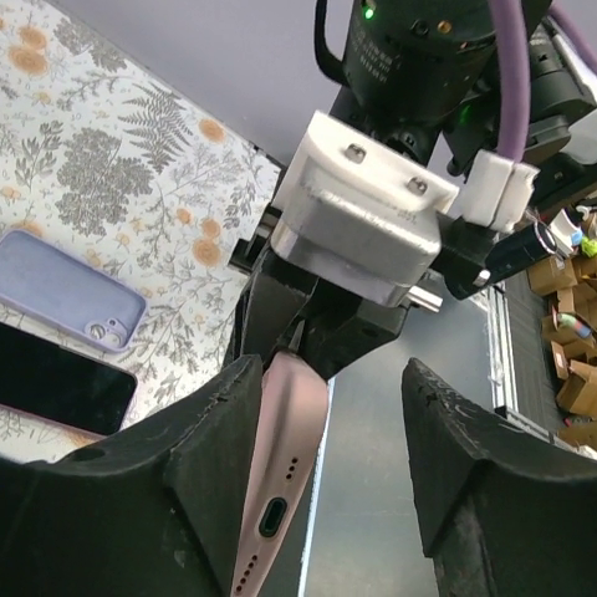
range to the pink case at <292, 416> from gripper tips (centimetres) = 2
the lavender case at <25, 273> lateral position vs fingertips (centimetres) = 30 left
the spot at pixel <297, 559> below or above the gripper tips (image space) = below
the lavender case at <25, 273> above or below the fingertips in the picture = above
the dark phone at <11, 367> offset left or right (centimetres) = 29 left
